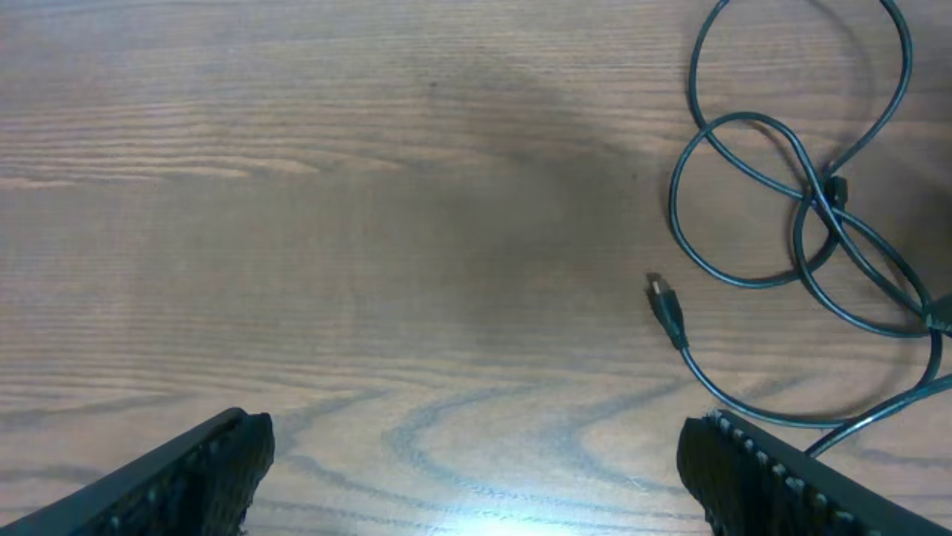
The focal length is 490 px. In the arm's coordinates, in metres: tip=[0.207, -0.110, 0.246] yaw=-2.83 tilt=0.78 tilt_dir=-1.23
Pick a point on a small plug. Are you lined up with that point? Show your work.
Small plug: at (662, 297)
Spot straight below the gripper: (488, 432)
Offset right in the image ≈ 0.127 m
Offset up in the image ≈ 0.095 m
Image right, in the arm's axes = (cos(yaw), sin(yaw)) = (cos(-2.83), sin(-2.83)) = (-0.952, -0.307)
Image up, in the arm's axes = (-sin(yaw), cos(yaw)) = (0.307, -0.952)
Move = offset right × image right + offset up × image up = 0.127 × (-0.952, -0.307) + 0.095 × (0.307, -0.952) = (-0.092, -0.129) m
Target = tip + move = (0.207, -0.110) + (-0.092, -0.129) = (0.115, -0.239) m
Length of the move = √((-0.092)² + (-0.129)²) = 0.158 m
Lined up (within 0.02 m)? 0.158 ≥ 0.02, so no
